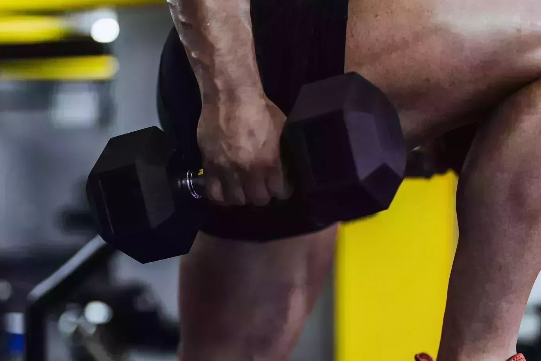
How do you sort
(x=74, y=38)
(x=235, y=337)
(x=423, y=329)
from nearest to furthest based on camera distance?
(x=235, y=337) → (x=423, y=329) → (x=74, y=38)

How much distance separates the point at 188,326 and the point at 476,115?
520 mm

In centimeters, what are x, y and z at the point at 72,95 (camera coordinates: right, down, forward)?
(-234, -101, 817)

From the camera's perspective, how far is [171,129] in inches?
30.4

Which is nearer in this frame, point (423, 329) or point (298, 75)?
point (298, 75)

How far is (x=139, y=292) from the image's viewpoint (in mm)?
3860

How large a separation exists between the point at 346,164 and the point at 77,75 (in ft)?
25.4

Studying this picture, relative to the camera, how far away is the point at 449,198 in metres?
2.57

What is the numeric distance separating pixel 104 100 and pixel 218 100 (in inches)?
301

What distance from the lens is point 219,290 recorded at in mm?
917

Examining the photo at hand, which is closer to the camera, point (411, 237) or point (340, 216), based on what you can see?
point (340, 216)

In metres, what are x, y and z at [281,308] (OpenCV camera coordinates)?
(0.02, 0.18, 0.95)

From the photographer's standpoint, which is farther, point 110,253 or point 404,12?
point 110,253

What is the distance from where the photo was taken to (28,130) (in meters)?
8.44

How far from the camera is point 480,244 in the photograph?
0.59 m

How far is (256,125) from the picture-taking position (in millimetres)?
583

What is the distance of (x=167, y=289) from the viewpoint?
3.96 meters

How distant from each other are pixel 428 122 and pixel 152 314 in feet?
11.0

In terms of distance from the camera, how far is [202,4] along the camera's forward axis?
0.61m

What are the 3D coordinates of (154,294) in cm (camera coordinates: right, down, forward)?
(-67, 66, 398)

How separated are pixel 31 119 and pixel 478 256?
8.43 meters

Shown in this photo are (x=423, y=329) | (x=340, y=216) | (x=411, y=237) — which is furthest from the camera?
(x=411, y=237)

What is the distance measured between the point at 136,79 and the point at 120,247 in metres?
3.14
